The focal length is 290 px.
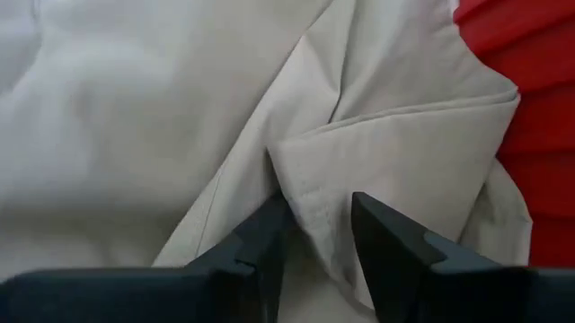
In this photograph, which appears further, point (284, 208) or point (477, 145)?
point (477, 145)

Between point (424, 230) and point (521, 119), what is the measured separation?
0.131m

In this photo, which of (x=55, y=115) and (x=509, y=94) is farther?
(x=509, y=94)

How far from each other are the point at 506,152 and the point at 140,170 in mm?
184

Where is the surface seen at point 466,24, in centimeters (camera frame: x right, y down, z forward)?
(11.7, -9.0, 18.9)

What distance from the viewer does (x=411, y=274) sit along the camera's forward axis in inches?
2.46

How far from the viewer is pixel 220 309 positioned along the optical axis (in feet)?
0.130

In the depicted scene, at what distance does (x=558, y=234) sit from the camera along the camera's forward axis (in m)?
0.137

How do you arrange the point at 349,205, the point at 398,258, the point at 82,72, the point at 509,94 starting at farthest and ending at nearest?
the point at 509,94 → the point at 349,205 → the point at 82,72 → the point at 398,258

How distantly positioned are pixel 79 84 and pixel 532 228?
0.205m

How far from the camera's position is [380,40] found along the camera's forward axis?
0.144 metres

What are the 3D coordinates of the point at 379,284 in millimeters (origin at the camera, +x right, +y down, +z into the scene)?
(25, 34, 80)

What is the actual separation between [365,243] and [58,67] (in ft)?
0.356

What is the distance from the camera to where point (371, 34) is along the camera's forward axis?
0.145 metres

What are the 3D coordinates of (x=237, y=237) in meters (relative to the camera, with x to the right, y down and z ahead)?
(-0.012, 0.018, 0.071)

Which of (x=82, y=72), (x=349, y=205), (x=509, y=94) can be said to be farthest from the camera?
(x=509, y=94)

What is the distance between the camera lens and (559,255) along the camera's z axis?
5.34 inches

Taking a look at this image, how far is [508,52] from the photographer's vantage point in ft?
0.544

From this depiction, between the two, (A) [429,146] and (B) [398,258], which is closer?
(B) [398,258]

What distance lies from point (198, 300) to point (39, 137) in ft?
0.268

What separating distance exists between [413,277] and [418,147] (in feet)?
0.299

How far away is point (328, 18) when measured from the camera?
5.30 inches

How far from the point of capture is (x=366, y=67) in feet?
0.457
